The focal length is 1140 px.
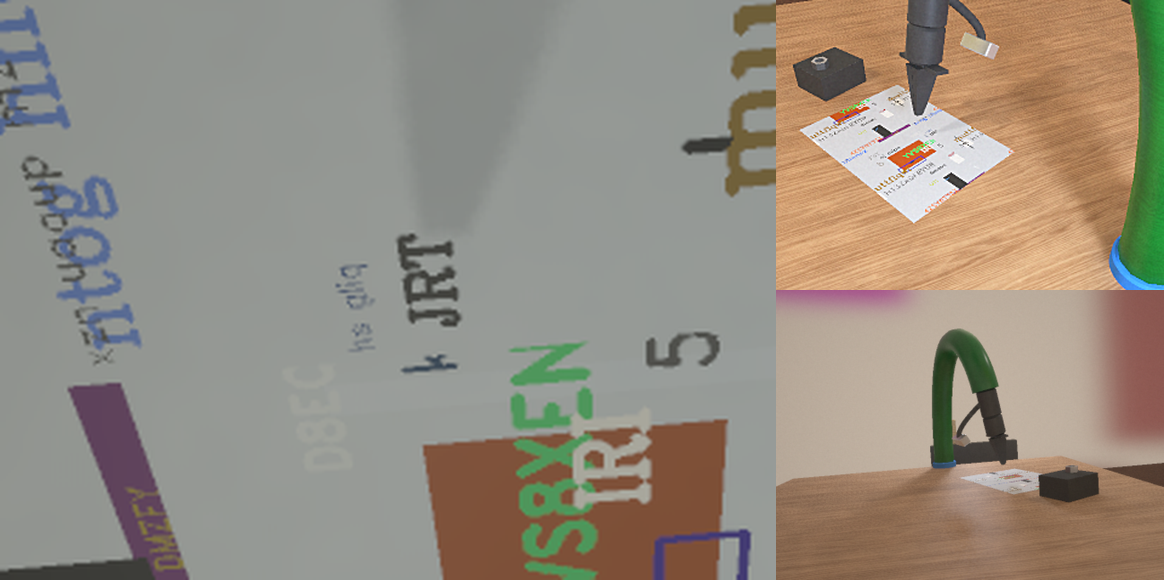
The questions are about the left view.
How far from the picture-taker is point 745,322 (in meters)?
0.150

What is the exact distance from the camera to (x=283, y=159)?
136 mm

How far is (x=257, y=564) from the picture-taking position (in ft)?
0.599

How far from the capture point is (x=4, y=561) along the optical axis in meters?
0.183

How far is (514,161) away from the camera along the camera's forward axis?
135 millimetres

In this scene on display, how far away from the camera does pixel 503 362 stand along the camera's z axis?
6.12 inches
